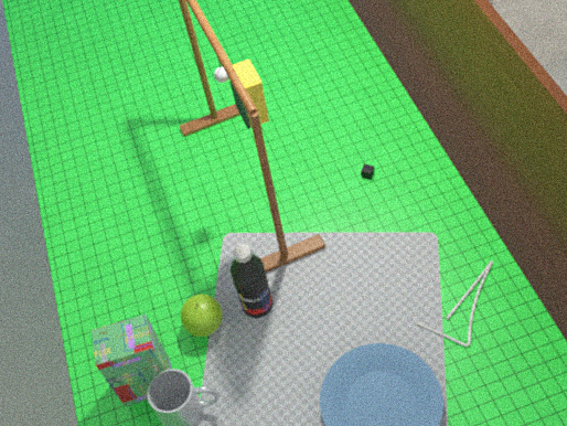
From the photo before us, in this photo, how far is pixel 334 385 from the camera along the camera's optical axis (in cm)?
135.0

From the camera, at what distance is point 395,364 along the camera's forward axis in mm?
1364

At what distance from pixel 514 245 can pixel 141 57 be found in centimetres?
97.3

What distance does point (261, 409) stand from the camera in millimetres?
1355

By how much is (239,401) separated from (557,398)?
0.525 metres

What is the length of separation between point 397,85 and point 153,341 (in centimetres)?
81.8

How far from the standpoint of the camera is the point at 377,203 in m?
1.573

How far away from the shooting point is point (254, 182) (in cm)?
164.0

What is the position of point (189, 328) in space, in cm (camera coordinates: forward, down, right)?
(140.7, 20.4, -16.8)

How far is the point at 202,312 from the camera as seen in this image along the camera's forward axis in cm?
139.8

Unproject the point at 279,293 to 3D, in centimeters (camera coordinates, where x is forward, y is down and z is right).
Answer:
(148.1, 14.9, -0.7)

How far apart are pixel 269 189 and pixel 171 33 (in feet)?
2.552

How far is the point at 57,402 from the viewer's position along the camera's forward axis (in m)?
2.432

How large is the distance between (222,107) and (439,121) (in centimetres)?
49.2

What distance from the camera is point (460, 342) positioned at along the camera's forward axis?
54.27 inches

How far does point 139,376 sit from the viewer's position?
4.319 ft

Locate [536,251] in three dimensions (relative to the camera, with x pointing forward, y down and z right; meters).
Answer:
(1.504, 0.071, 0.478)
